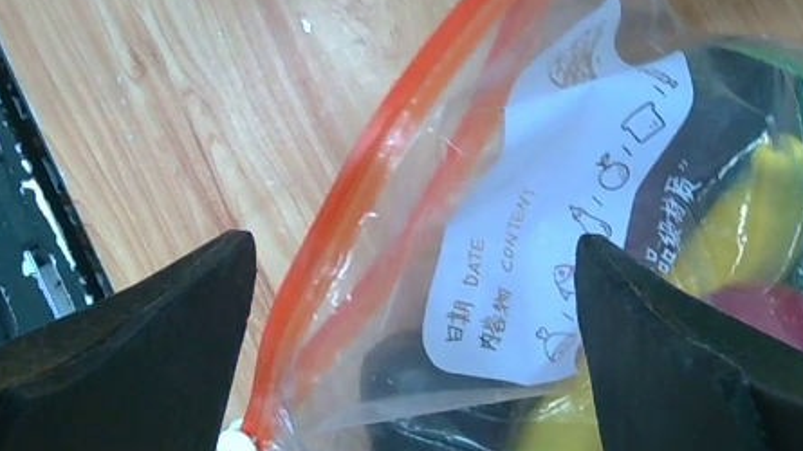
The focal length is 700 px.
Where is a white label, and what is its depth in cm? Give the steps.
Location: (589, 119)
Edge pixels: (476, 376), (618, 54)
Size in the image = √((618 - 476)² + (376 - 54)²) = 352 px
Actual size ≈ 10.0 cm
Depth = focal length · actual size / size in the image = 700 · 10.0 / 352 = 19.9 cm
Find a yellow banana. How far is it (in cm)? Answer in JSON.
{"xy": [749, 237], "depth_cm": 20.1}
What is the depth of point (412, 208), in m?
0.18
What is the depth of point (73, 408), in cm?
7.6
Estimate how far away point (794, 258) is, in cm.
19.9
